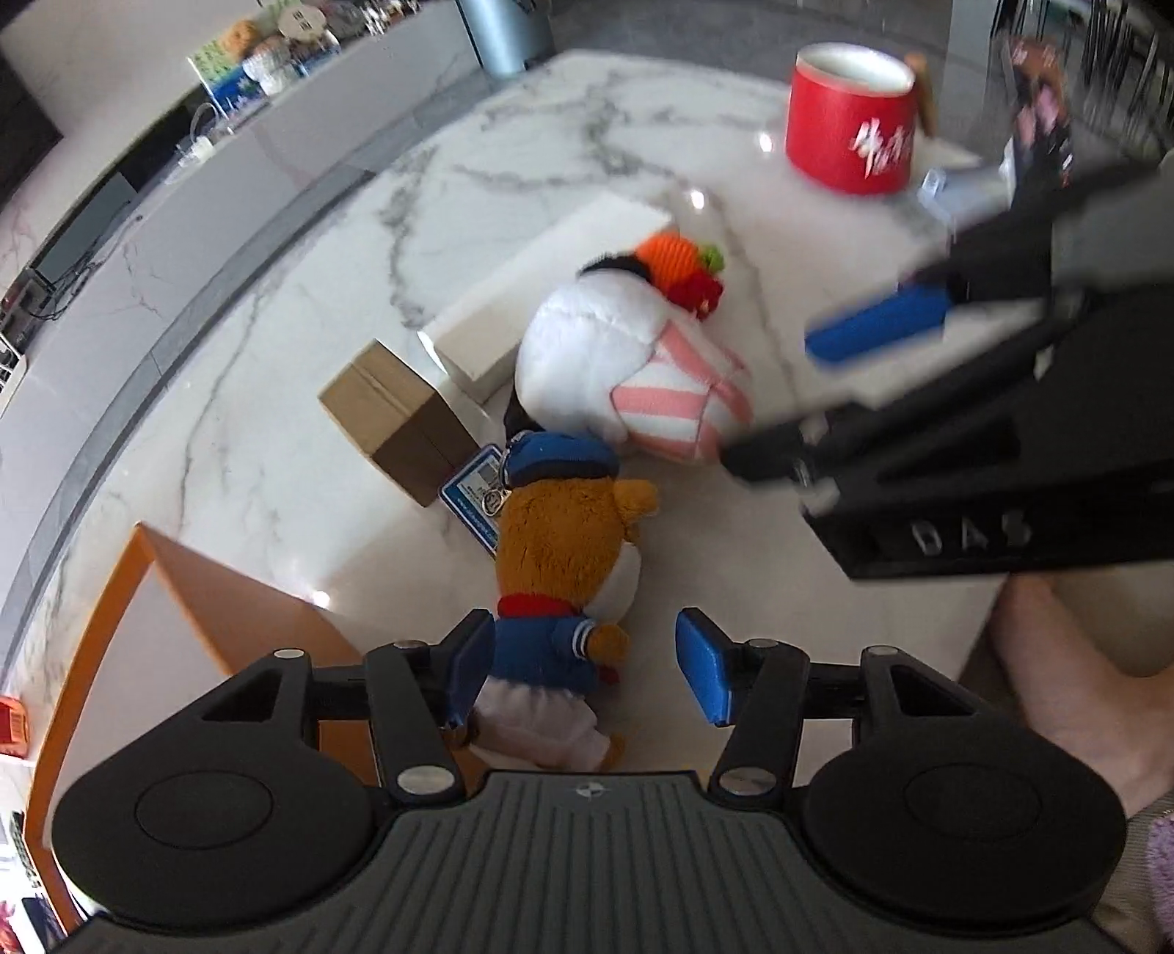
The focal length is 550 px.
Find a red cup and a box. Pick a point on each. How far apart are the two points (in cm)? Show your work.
Red cup: at (853, 97), depth ≈ 23.7 cm
Box: at (393, 415), depth ≈ 23.0 cm
Gap in the image plane ≈ 31.8 cm
Depth gap = 23.7 − 23.0 = 0.7 cm
Straight-line distance = √(gap in the image plane² + depth gap²) = √(31.8² + 0.7²) = 31.8 cm
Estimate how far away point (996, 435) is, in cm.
6.7
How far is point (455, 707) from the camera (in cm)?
9.8
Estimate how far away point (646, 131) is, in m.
0.383
